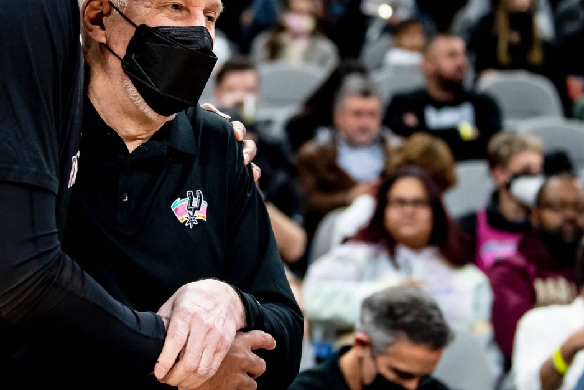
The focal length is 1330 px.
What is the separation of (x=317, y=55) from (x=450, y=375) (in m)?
4.06

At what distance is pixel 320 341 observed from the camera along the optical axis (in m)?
5.27

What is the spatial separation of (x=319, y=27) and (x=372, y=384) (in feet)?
18.5

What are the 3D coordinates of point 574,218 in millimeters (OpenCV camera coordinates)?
(1234, 102, 5934)

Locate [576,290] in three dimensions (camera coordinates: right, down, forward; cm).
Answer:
(118, 39, 562)

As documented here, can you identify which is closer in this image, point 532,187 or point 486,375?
point 486,375

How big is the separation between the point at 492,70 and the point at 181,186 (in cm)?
670

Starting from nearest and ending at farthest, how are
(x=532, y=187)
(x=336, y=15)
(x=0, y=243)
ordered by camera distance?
1. (x=0, y=243)
2. (x=532, y=187)
3. (x=336, y=15)

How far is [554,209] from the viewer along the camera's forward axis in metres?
5.96

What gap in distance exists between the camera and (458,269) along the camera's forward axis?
5.68 metres

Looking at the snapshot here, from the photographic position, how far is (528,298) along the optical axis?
224 inches

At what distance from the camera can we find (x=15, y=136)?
1.72m

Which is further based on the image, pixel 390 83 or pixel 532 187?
pixel 390 83

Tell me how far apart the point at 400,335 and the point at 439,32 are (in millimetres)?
5815

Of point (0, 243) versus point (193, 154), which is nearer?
point (0, 243)

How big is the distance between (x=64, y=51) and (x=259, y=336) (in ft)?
2.04

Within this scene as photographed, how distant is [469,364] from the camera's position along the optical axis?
17.1 ft

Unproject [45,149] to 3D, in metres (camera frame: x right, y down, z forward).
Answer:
(-0.33, -0.06, 1.76)

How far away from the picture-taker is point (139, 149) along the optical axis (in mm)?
2344

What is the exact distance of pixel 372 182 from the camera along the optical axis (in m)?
6.65

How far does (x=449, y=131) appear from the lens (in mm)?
7485

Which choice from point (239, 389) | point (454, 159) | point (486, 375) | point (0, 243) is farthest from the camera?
point (454, 159)

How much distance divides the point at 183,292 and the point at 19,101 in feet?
1.59
